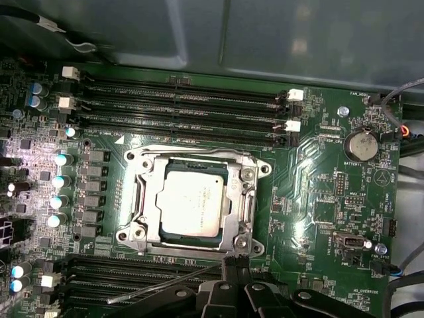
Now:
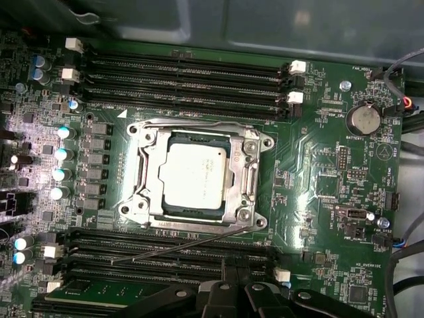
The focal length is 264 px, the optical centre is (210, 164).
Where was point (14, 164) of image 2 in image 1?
[11, 192]
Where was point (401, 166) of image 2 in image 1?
[399, 190]
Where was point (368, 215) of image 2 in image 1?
[366, 243]
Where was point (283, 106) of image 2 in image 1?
[281, 133]
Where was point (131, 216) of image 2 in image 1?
[128, 243]
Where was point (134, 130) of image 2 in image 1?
[132, 157]
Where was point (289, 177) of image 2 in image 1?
[286, 204]
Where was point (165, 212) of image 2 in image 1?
[162, 240]
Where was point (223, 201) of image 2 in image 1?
[220, 228]
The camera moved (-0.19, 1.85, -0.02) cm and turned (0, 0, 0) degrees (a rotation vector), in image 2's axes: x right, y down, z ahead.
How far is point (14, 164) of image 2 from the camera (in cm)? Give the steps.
In image 1: (11, 192)
Lens distortion: small
With the camera's turn undone = (11, 192) rotated by (0, 0, 0) degrees = (11, 192)
Disparity in y = 192 - 164 = 28 px
Pixels from centre = 192 - 164 = 28 px
Depth = (focal length × move down - pixels from centre × move ahead) / disparity = (264 × 1.85 - 28 × (-0.02)) / 28 = (488.4 - (-0.56)) / 28 = 488.96 / 28 = 17.5 cm
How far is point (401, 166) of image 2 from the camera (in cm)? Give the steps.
In image 1: (399, 190)
Lens distortion: small
With the camera's turn undone = (399, 190) rotated by (0, 0, 0) degrees = (399, 190)
Disparity in y = 190 - 166 = 24 px
Pixels from centre = 190 - 164 = 26 px
Depth = (focal length × move down - pixels from centre × move ahead) / disparity = (264 × 1.85 - 26 × (-0.02)) / 24 = (488.4 - (-0.52)) / 24 = 488.92 / 24 = 20.4 cm
